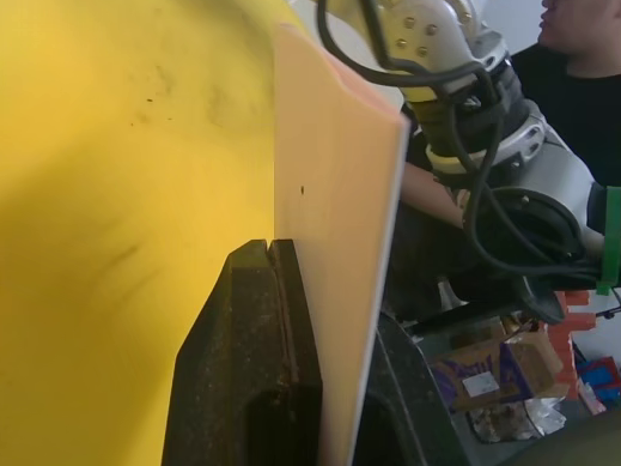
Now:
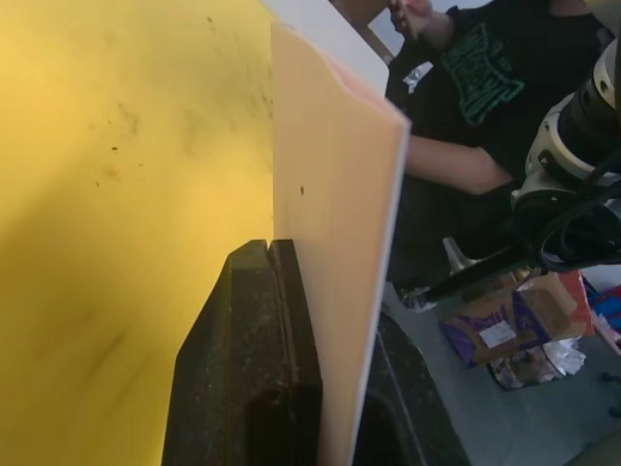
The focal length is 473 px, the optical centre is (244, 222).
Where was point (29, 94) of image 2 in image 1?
[84, 39]
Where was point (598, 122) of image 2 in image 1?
moved
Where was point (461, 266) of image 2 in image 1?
[452, 307]
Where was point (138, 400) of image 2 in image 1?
[143, 302]
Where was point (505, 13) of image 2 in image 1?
[523, 67]
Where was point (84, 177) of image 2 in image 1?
[121, 117]
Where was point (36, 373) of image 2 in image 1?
[64, 256]
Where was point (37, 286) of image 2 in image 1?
[73, 190]
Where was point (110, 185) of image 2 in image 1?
[142, 128]
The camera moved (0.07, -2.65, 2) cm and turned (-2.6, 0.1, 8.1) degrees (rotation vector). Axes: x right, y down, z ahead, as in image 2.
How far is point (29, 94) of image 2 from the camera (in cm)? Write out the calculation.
Same point in image 1: (84, 39)
Lens distortion: small
Corrected for the turn = (84, 39) rotated by (2.6, -0.1, -8.1) degrees = (54, 39)
Shift in y = 39 − 94 = -55 px
Pixels from centre = 39 − 222 = -183 px
Depth = (focal length × move down − pixels from centre × move ahead) / shift = (473 × (-2.65) − (-183) × 2) / (-55) = (-1253.45 − (-366)) / (-55) = -887.45 / (-55) = 16.1 cm
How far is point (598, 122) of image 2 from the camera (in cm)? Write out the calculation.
Same point in image 1: it moved, so can't triangulate
Estimated depth ≈ 26.7 cm
